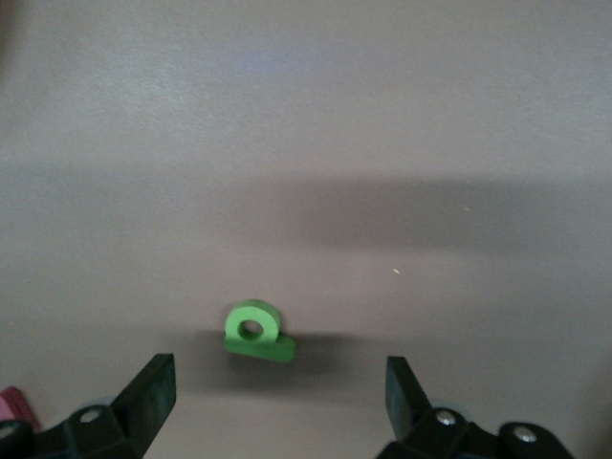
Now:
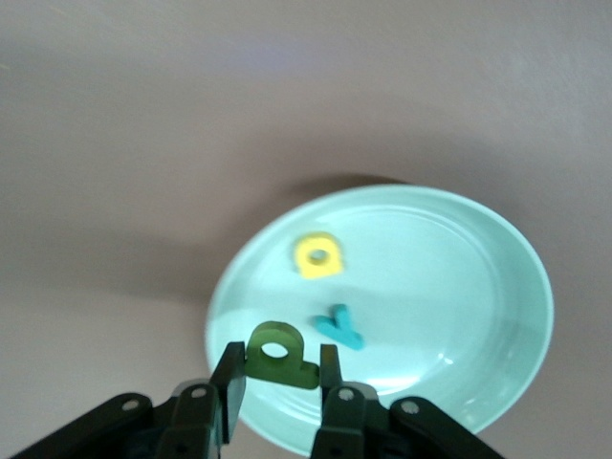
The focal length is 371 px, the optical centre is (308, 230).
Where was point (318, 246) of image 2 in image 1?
out of view
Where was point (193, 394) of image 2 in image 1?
on the gripper
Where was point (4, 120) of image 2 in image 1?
[386, 324]
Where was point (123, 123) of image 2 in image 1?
[517, 307]
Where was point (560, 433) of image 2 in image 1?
out of view
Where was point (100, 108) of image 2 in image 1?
[493, 295]
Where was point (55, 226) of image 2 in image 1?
hidden
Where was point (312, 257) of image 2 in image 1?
out of view
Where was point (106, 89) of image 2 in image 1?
[502, 275]
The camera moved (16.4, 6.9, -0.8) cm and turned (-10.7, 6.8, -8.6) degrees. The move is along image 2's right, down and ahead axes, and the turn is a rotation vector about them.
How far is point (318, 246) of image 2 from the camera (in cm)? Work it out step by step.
In image 1: out of view, so can't triangulate
Estimated depth ≈ 20.4 cm
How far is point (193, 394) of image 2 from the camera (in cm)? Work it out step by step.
In image 1: it moves with the camera, so can't triangulate
Estimated depth ≈ 11.6 cm
